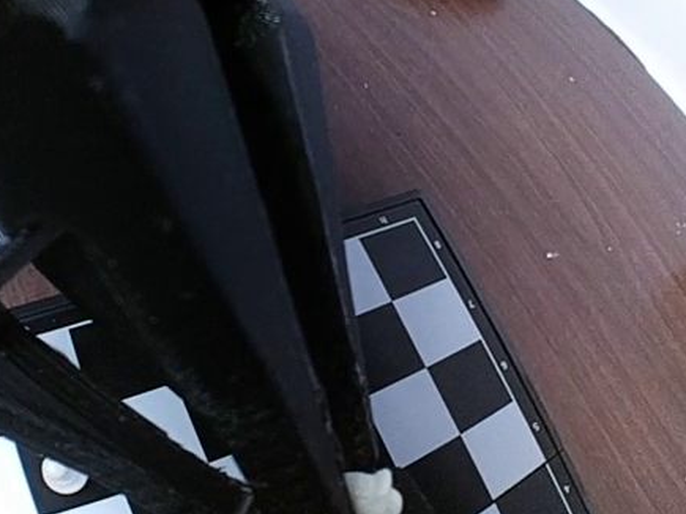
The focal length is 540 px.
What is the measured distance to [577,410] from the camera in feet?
0.818

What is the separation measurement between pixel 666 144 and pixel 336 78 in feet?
0.971

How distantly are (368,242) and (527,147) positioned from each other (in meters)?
0.154

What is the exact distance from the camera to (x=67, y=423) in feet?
0.195

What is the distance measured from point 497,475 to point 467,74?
25.3 centimetres

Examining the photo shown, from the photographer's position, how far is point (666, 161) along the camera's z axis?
0.382 m

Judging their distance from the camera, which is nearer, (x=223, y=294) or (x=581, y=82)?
(x=223, y=294)

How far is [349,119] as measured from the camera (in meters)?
0.288

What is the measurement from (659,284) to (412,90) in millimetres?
206

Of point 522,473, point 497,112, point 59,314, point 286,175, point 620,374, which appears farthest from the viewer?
point 497,112

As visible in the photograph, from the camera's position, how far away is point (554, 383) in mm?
252

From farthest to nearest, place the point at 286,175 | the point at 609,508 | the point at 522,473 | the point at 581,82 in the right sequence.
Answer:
the point at 581,82 > the point at 609,508 > the point at 522,473 > the point at 286,175

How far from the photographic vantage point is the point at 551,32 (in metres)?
0.412

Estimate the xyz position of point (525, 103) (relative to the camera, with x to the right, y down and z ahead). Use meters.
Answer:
(0.129, -0.104, 0.349)

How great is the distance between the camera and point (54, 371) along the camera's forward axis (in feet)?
0.193

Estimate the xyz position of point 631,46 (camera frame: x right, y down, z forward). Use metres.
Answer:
(0.301, -0.206, 0.466)

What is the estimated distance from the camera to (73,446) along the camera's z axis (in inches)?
2.39

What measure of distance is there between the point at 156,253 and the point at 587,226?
31.9 cm

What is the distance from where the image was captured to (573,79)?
15.26 inches

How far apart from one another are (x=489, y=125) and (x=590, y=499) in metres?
0.225

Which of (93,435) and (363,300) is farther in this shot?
(363,300)

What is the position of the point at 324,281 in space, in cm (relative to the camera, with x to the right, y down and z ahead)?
(-0.3, 0.4, 7.8)

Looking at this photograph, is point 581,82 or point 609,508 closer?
point 609,508
